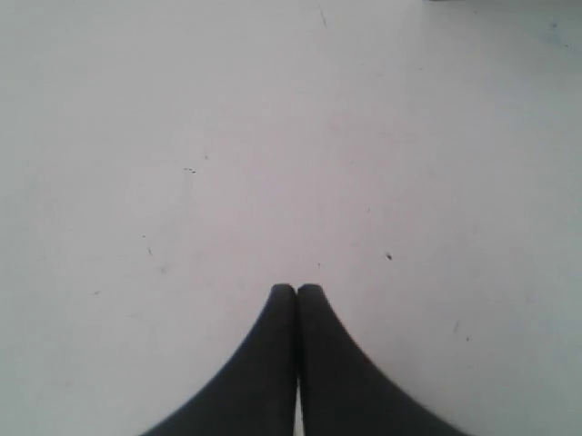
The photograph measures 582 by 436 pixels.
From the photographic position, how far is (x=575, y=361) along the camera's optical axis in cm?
20.7

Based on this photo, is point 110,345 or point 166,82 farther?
point 166,82

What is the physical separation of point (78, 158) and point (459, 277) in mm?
252

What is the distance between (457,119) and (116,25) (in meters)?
0.32

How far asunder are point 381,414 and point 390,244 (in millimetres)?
194

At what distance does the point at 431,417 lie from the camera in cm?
6.4

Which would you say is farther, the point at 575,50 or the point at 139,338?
the point at 575,50

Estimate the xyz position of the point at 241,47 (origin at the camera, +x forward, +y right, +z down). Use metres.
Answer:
(0.399, -0.043, -0.134)

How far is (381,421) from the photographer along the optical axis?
0.06m

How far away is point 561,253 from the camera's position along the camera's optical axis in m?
0.25

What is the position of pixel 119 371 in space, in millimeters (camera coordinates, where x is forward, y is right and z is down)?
(209, -79, 80)

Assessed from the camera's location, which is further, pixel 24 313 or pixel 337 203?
pixel 337 203

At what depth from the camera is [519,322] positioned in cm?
22.1

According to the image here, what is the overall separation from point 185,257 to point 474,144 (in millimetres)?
204

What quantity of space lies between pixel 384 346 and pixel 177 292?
108mm

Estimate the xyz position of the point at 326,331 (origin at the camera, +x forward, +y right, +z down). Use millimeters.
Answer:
(90, 8, 27)

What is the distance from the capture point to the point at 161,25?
1.398 feet

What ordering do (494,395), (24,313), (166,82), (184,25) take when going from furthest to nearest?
(184,25)
(166,82)
(24,313)
(494,395)

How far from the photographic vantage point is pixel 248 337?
0.285 feet

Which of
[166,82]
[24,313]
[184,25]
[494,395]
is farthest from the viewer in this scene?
[184,25]

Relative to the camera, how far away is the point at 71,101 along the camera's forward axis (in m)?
0.35

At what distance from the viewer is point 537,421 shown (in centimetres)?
19.1

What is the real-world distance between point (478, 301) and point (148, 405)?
0.17 meters
